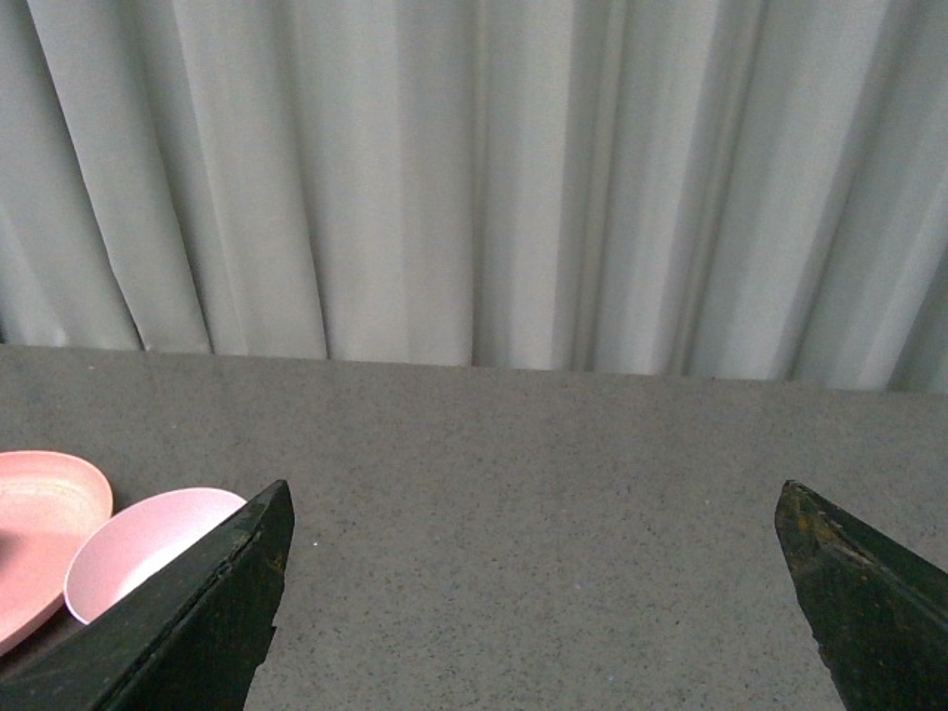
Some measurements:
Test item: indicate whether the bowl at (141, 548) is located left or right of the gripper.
Left.
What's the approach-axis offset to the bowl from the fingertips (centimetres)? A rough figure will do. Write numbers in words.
Twenty-three centimetres.
